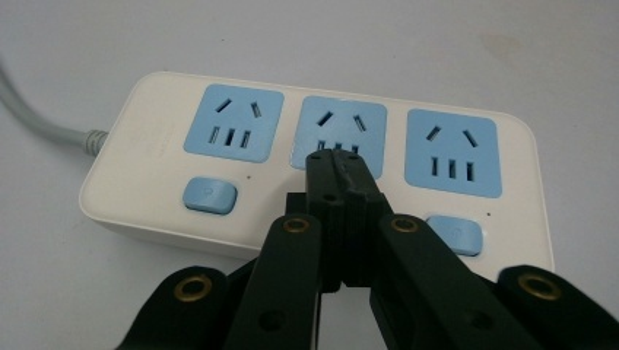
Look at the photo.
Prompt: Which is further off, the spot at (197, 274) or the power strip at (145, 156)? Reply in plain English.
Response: the power strip at (145, 156)

